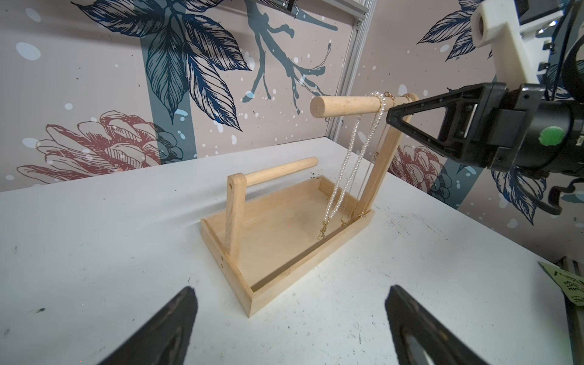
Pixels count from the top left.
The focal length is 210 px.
**Question:** how far the pale natural-wood jewelry display stand near 264,245 from gripper fingers
**Answer:** approximately 26.5 centimetres

**Question:** Say whether the arm needs to shift left or right to align with the wooden rod near 256,178.
**Answer:** left

**Question:** What advance is still needed to bring the fingertips level with the wooden rod near 256,178?
**Answer:** approximately 15.9 centimetres

